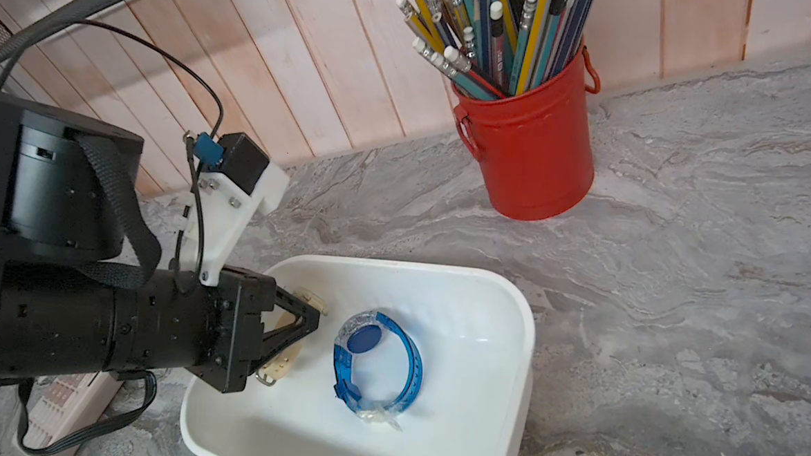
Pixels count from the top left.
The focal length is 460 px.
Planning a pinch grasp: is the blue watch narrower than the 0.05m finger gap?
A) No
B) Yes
A) No
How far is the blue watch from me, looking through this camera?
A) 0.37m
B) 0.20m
A) 0.37m
